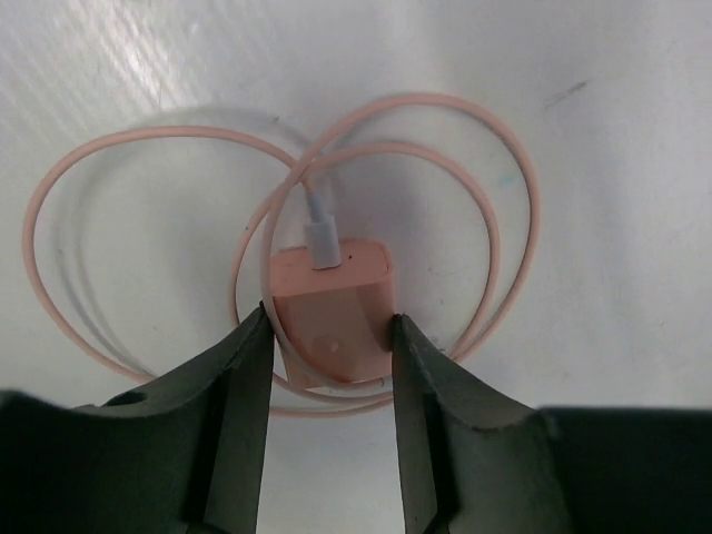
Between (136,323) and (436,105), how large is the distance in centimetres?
13.6

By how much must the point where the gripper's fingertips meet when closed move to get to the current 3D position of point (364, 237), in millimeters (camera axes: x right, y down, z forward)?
(10, -29, 11)

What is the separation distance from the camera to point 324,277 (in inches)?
5.58

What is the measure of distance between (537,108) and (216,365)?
12.7cm

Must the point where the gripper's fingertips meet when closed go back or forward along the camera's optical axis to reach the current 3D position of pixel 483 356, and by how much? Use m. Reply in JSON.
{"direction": "forward", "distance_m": 0.044}

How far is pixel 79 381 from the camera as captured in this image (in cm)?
17.8

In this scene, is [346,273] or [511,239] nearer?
[346,273]

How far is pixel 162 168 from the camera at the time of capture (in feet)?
0.46

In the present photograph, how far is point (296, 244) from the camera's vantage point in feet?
0.52

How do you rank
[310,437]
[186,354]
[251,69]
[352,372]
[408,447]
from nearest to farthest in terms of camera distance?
[408,447] < [251,69] < [352,372] < [186,354] < [310,437]

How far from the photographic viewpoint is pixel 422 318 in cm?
18.0

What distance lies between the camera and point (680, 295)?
188mm

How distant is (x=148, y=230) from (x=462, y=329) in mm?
128

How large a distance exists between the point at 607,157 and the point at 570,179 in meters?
0.01

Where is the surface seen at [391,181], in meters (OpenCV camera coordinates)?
(0.013, -0.030, 0.151)

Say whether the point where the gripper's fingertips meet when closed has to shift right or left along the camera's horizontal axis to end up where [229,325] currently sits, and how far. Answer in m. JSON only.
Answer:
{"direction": "left", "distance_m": 0.043}

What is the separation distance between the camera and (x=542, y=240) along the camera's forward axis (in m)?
0.17

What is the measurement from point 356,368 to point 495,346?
72mm

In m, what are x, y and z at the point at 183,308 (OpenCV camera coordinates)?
(-0.066, 0.015, 0.167)

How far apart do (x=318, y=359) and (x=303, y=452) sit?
0.09 metres

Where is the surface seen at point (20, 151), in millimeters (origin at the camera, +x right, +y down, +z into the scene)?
(-104, -37, 134)

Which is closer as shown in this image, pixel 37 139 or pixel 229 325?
pixel 37 139

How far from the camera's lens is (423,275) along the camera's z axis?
17.0 cm

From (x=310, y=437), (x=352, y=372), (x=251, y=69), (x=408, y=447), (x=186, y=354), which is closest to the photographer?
(x=408, y=447)

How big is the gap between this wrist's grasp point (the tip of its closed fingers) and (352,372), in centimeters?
2.0

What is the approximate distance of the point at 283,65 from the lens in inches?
5.13
